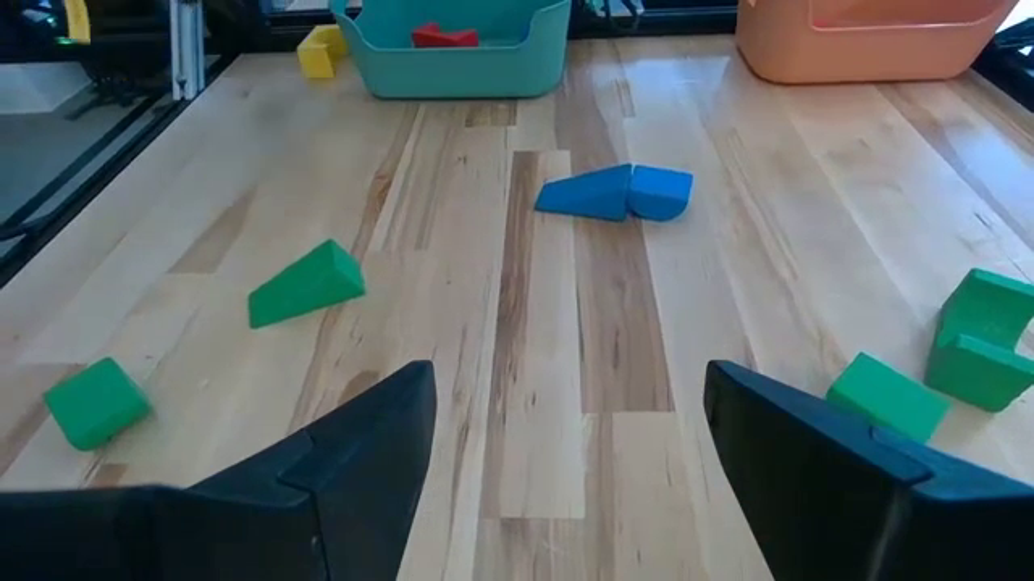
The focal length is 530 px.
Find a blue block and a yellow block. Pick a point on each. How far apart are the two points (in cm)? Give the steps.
Blue block: at (658, 186), depth ~ 33.0 cm
Yellow block: at (320, 49), depth ~ 50.0 cm
Offset in the image plane ~ 32.6 cm
Depth offset = 50.0 - 33.0 = 17.0 cm
Straight-line distance = sqrt(offset in the image plane**2 + depth offset**2) = sqrt(32.6**2 + 17.0**2) = 36.8 cm
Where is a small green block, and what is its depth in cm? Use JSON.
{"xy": [94, 402], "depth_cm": 23.9}
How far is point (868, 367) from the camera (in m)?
0.229
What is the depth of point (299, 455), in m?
0.067
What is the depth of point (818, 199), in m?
0.347
